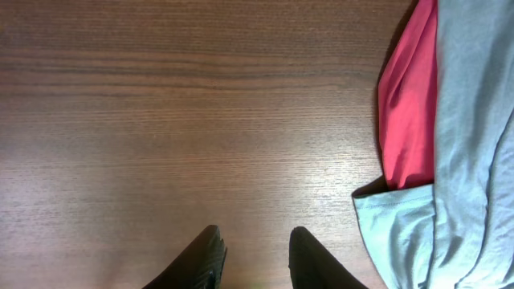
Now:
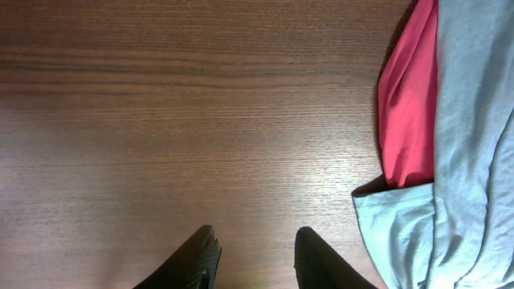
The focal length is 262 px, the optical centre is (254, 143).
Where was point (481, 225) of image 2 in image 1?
[481, 227]
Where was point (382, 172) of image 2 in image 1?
[382, 174]
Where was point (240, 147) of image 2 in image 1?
[240, 148]
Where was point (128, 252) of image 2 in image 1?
[128, 253]
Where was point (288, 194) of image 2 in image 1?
[289, 195]
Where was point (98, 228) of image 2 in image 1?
[98, 229]
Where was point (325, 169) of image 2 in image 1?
[325, 171]
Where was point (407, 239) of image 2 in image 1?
[407, 240]
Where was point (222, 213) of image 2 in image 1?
[222, 215]
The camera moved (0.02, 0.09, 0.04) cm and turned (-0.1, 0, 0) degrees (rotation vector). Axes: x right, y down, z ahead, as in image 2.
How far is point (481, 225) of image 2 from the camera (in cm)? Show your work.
Same point in image 1: (481, 227)
Lens distortion: small
Without the rotation = (481, 227) rotated by (0.1, 0, 0) degrees = (481, 226)
Disparity in y = 226 - 225 = 1 px, too small to triangulate
Estimated depth ≈ 27.1 cm
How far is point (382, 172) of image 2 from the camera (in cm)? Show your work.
Same point in image 1: (382, 174)
Lens distortion: small
Without the rotation = (382, 174) rotated by (0.1, 0, 0) degrees = (382, 174)
Disparity in y = 174 - 172 = 2 px, too small to triangulate
Estimated depth ≈ 27.8 cm
